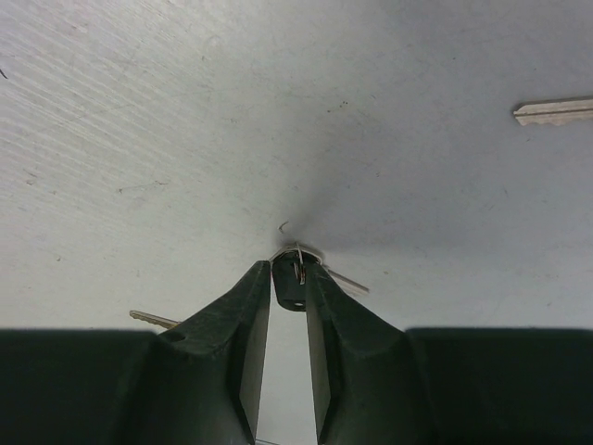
Prompt: Let me know whether point (493, 18) is farther from the camera than 200 mm. Write 1 for yes and 0 for no.
Response: 0

Prompt: Please compute the straight-line distance between point (273, 143) and point (423, 234).
Response: About 73 mm

Prompt: Figure out the depth difference between point (568, 244) and the closer point (28, 92)
Response: About 35 mm

Prompt: Of point (273, 143) and point (563, 279), which sits deeper in the scene?
Response: Point (563, 279)

Prompt: Estimate how far from the lens point (199, 235) is.
Response: About 160 mm

